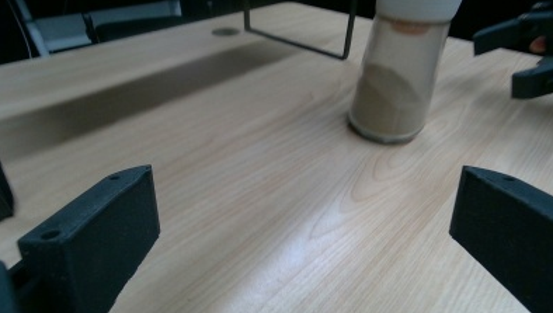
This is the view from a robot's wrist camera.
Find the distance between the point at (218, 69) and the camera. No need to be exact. about 54 centimeters
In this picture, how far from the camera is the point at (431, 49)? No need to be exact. about 32 centimeters
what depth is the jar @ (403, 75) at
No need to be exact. about 33 centimeters
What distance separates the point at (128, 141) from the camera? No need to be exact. about 36 centimeters
